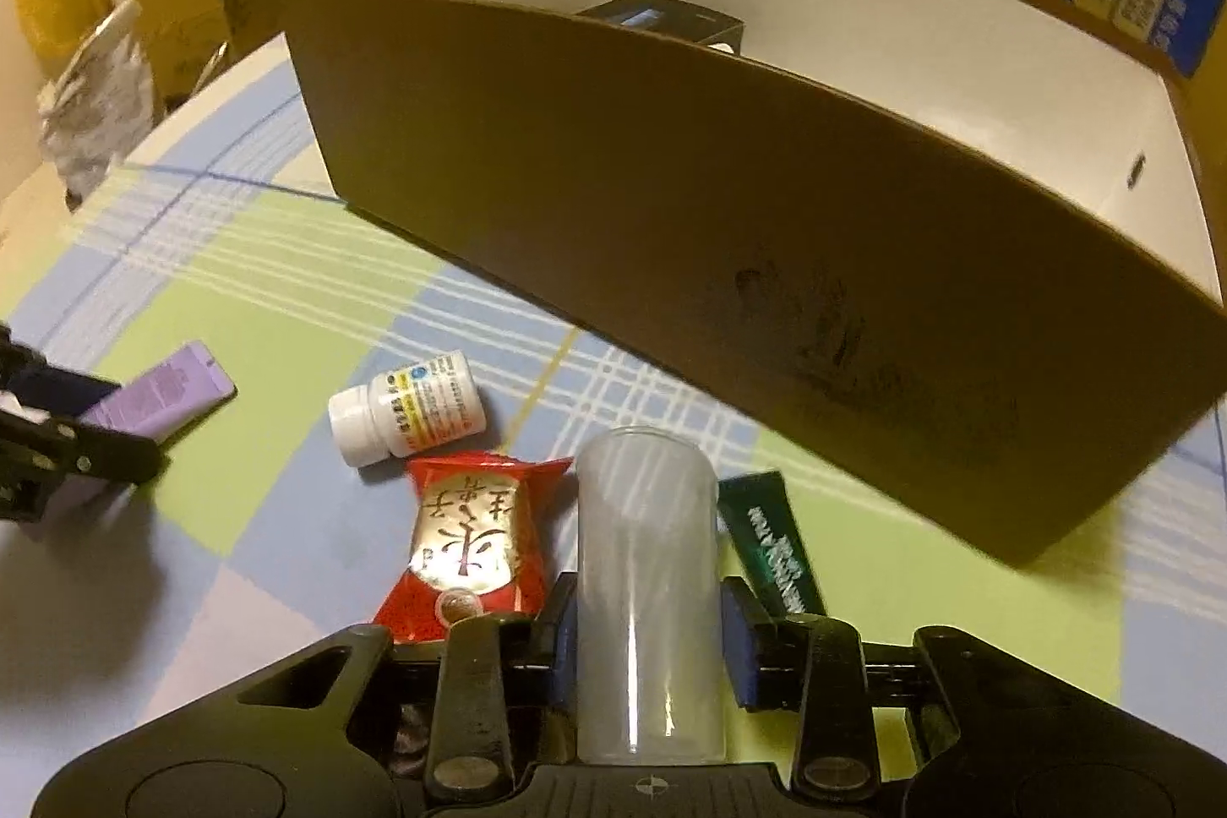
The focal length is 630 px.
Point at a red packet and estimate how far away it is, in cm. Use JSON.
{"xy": [476, 542], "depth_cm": 15.5}
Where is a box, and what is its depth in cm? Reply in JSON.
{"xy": [922, 230], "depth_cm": 12.1}
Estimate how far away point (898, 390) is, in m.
0.16
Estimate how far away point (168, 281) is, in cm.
24.8
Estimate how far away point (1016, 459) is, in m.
0.15
